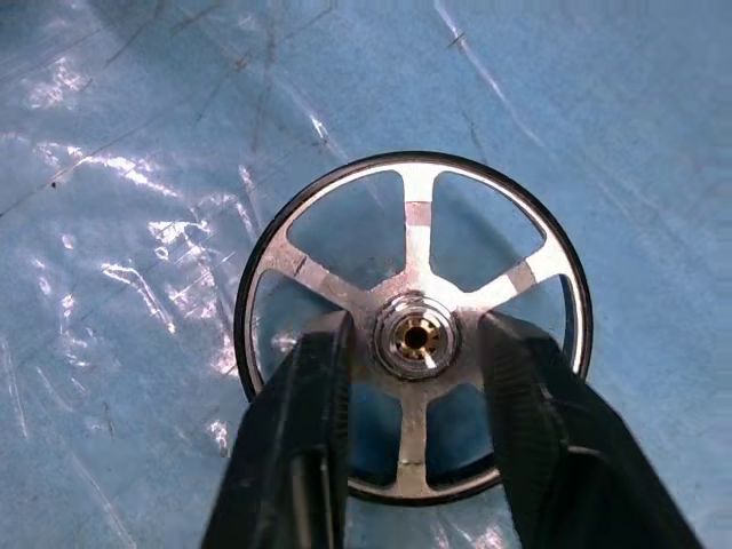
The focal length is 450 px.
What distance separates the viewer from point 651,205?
0.481ft

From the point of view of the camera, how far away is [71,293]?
123 mm

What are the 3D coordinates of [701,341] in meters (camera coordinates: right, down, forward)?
(0.104, 0.020, 0.136)

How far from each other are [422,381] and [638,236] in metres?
0.095

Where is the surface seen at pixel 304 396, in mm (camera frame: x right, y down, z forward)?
(-8, 18, 68)

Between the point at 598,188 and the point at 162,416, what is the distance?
0.148 metres

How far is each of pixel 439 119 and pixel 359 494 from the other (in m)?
0.112

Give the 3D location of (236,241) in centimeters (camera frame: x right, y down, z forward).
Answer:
(-3.6, -0.9, 13.0)

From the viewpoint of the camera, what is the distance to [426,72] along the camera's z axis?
0.491 ft

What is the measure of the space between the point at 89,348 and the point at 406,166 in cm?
9.7

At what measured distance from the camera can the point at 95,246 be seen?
0.414 ft

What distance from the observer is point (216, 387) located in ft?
0.393

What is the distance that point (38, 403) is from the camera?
0.117m

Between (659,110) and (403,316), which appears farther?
(659,110)

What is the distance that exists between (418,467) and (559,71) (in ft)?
0.454

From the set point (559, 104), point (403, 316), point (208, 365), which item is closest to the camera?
point (403, 316)

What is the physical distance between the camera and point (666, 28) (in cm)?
16.4

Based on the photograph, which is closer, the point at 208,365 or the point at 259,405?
the point at 259,405

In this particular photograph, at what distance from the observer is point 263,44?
0.146 metres

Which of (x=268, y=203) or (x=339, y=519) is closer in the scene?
(x=339, y=519)

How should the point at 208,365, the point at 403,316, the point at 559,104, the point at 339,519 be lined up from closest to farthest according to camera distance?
the point at 339,519
the point at 403,316
the point at 208,365
the point at 559,104

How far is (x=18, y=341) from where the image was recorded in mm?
121

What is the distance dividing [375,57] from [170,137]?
7.1cm
